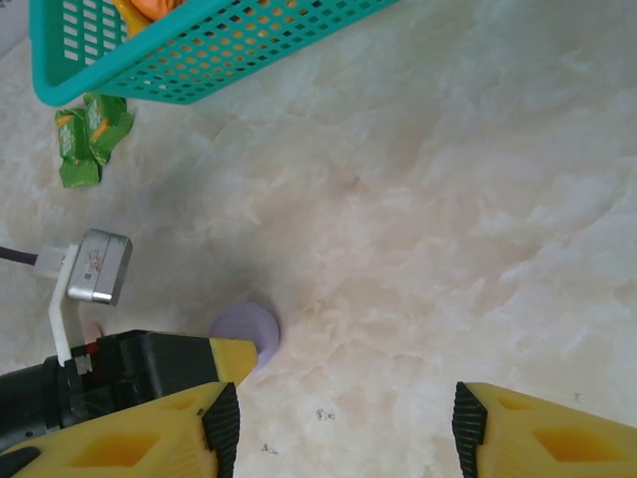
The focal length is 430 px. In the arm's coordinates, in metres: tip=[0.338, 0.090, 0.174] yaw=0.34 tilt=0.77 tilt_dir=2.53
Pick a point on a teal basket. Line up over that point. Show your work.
Teal basket: at (238, 26)
Going straight down, the gripper lands at: (489, 345)
Offset right in the image: about -0.123 m
Offset up in the image: about 0.192 m
Image right, in the arm's axes = (cos(yaw), sin(yaw)) = (cos(0.34), sin(0.34)) = (0.943, 0.333)
Image up, in the arm's axes = (-sin(yaw), cos(yaw)) = (-0.333, 0.943)
Move = offset right * image right + offset up * image up = -0.123 * (0.943, 0.333) + 0.192 * (-0.333, 0.943) = (-0.180, 0.140) m
Target = tip + move = (0.338, 0.090) + (-0.180, 0.140) = (0.158, 0.230) m
Length of the move = sqrt((-0.180)^2 + 0.140^2) = 0.228 m
Lined up to begin with (within 0.02 m)? 0.228 >= 0.02, so no
